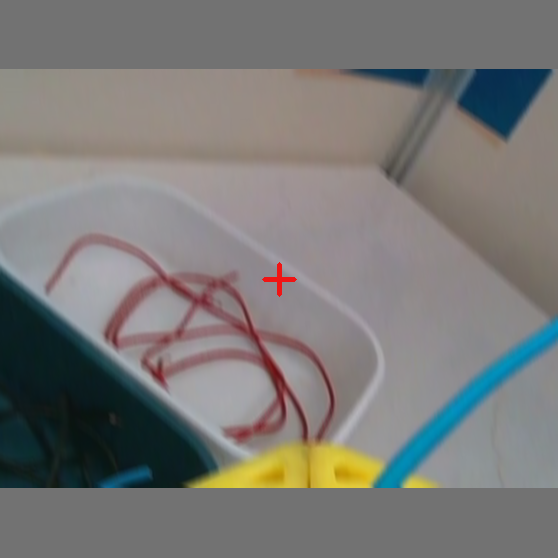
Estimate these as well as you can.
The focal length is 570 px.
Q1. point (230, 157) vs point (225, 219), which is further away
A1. point (230, 157)

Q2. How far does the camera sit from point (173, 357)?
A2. 0.390 metres

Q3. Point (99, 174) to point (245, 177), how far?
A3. 0.173 metres

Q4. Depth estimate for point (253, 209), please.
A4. 0.599 metres

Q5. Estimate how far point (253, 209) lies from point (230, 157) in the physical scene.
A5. 0.111 metres

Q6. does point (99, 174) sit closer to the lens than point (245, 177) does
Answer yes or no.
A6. yes

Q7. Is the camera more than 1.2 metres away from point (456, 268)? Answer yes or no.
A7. no

